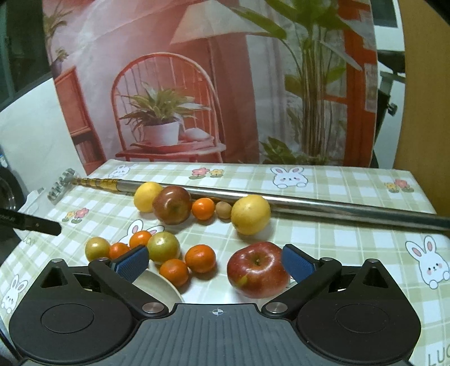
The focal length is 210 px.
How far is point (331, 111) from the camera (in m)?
0.51
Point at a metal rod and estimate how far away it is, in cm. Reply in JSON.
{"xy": [339, 211], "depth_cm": 27.7}
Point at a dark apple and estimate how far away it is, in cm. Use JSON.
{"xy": [172, 205], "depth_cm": 32.2}
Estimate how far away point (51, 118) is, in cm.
100.7
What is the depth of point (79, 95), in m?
0.66
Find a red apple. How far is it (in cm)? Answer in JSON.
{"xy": [255, 271], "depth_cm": 19.4}
